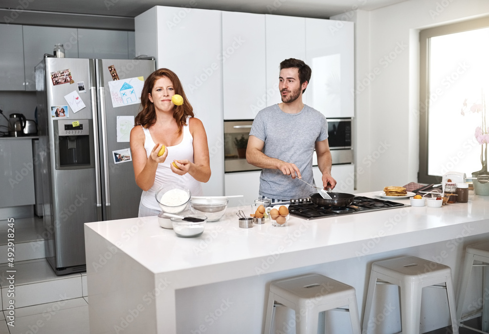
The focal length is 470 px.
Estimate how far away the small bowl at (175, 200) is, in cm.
198.2
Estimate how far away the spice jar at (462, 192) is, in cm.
257.0
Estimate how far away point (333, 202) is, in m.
2.369
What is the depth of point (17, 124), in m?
5.094
